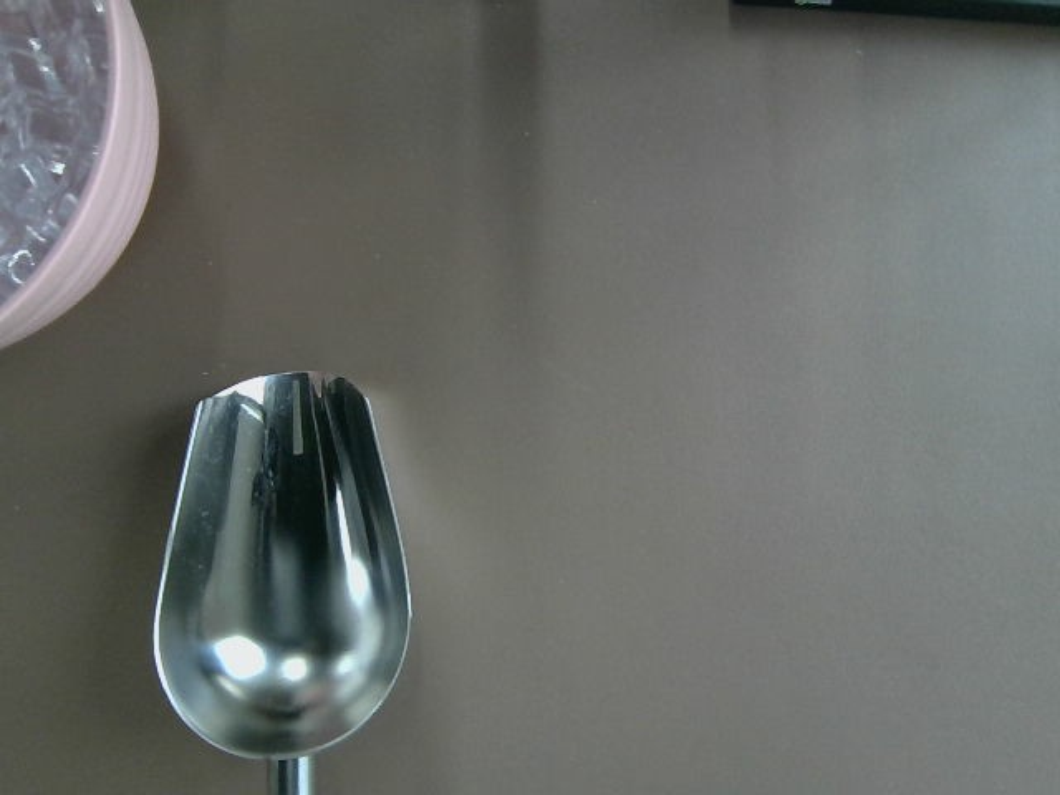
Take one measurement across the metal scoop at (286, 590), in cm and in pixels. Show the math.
Real span ≈ 14.6 cm
Endpoints: (261, 757), (320, 375)
Span in the image = sqrt((320 - 261)^2 + (757 - 375)^2) = 387 px
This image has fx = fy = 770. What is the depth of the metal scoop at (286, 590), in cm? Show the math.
Distance from the camera = focal length * real span / span in the image = 770 * 14.6 / 387 = 29.0 cm
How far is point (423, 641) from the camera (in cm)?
32.6
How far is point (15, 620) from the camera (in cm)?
32.4
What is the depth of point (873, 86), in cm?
32.8
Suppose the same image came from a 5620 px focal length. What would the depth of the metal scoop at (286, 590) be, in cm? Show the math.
Distance from the camera = focal length * real span / span in the image = 5620 * 14.6 / 387 = 212.0 cm
